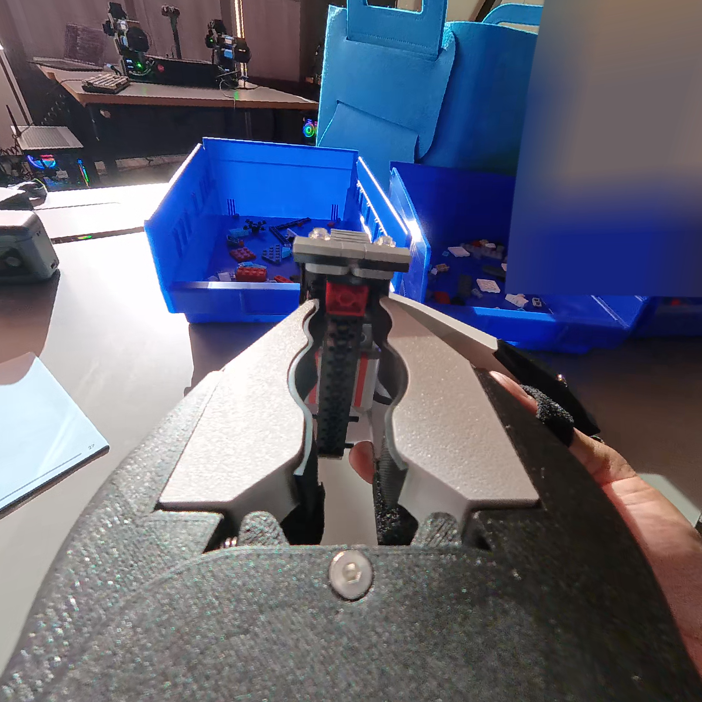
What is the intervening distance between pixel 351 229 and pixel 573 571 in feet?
1.590

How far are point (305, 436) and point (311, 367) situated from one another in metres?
0.033

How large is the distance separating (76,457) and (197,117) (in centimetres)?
236.8

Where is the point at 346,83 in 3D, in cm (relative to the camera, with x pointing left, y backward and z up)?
(0.8, -54.9, 43.3)

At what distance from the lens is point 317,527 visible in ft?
0.700

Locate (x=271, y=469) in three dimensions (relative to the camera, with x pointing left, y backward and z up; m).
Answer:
(0.016, -0.070, -0.023)

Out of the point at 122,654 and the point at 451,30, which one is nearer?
the point at 122,654

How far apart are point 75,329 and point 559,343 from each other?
0.453 meters

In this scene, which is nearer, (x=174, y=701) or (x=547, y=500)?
(x=174, y=701)

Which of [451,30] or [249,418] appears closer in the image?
[249,418]

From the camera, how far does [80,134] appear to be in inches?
77.82

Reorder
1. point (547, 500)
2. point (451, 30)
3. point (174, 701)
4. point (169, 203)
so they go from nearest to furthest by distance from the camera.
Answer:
point (174, 701) → point (547, 500) → point (169, 203) → point (451, 30)

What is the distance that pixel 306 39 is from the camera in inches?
134.12

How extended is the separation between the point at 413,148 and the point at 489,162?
0.392ft

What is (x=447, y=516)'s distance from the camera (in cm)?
6.3

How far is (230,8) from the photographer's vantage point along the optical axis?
292.8cm

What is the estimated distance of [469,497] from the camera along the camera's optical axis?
65 millimetres

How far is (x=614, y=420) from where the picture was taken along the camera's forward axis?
1.020ft

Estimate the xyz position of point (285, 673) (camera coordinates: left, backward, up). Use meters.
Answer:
(0.008, -0.043, -0.038)

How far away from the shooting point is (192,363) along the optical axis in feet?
0.976

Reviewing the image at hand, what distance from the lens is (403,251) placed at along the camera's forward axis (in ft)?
0.394

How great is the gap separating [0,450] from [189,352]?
0.428 feet

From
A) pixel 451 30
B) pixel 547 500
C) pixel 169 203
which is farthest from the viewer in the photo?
pixel 451 30
